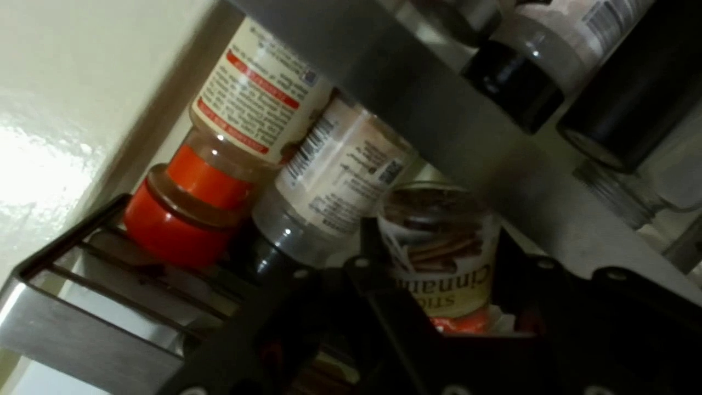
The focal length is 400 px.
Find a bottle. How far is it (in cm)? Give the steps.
Location: (261, 99)
Edges: (190, 129), (270, 179)
Apparent size = √((270 - 190)² + (179 - 129)²) = 94 px
Actual size ≈ 3.6 cm
Distance from the camera = focal length × actual size / apparent size = 400 × 3.6 / 94 = 15.3 cm
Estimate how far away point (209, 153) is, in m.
0.156
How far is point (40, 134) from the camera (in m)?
0.170
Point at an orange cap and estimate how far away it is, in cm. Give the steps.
Location: (186, 244)
Edges: (128, 205), (220, 257)
Apparent size = √((220 - 128)² + (257 - 205)²) = 106 px
Actual size ≈ 4.2 cm
Distance from the camera = focal length × actual size / apparent size = 400 × 4.2 / 106 = 15.8 cm
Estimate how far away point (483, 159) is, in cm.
12.4
